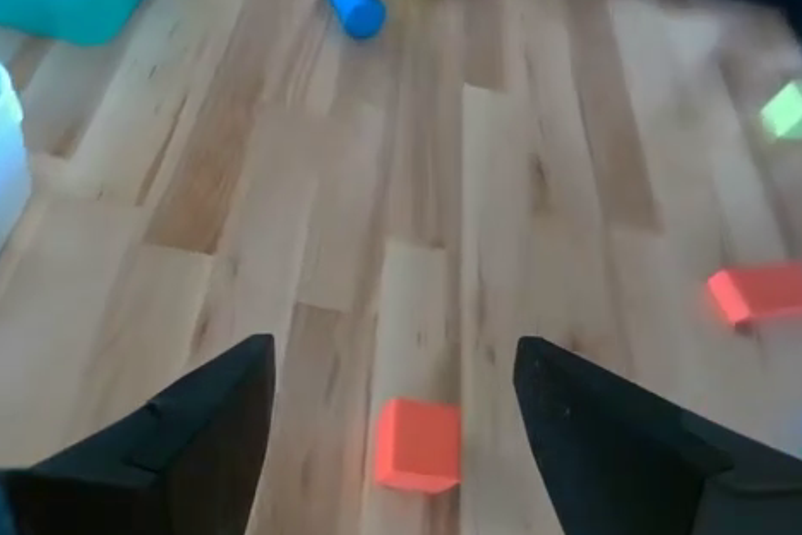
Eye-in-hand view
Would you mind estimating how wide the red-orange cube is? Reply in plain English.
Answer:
The span of the red-orange cube from edge to edge is 3.5 centimeters.
